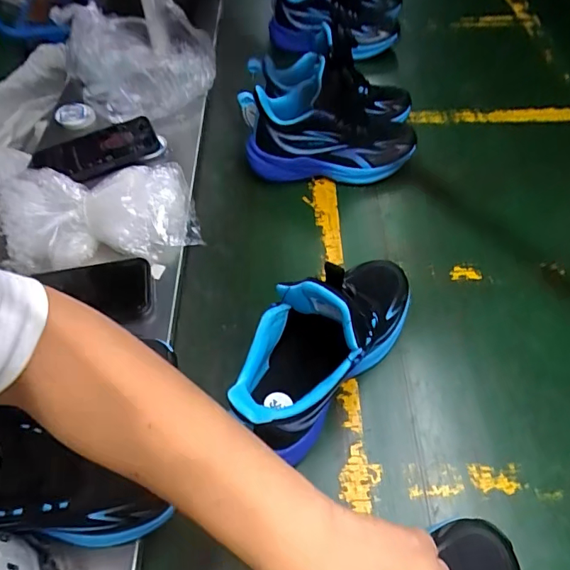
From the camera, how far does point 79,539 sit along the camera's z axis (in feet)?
1.177

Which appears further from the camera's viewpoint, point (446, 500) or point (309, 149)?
point (309, 149)

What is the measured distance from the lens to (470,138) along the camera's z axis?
0.719m

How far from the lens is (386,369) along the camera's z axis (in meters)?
0.479

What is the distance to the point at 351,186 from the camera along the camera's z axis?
0.645 meters

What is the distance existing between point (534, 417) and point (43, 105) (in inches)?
51.83

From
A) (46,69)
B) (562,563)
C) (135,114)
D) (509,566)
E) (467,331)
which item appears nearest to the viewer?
(509,566)

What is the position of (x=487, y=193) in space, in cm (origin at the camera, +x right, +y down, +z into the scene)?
(30.8, -13.8, 71.1)

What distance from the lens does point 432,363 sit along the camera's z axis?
0.484 metres

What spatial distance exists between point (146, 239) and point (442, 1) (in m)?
0.742

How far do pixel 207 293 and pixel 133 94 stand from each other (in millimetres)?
354

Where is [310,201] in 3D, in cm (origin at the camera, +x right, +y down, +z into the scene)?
(3.5, -11.2, 63.0)

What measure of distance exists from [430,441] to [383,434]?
0.144 ft

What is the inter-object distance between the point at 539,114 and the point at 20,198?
0.731 meters

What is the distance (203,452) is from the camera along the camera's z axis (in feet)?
0.770

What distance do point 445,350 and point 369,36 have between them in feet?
1.857

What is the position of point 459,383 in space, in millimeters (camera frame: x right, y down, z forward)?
(175, 100, 472)

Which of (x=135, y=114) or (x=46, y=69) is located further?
(x=46, y=69)

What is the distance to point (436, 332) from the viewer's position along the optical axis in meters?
0.499

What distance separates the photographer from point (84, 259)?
54.0 cm

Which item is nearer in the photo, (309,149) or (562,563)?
(562,563)

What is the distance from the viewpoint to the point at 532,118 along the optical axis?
71.7cm

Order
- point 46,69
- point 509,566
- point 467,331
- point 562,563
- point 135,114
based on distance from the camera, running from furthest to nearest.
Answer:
point 46,69 > point 135,114 > point 467,331 > point 562,563 > point 509,566
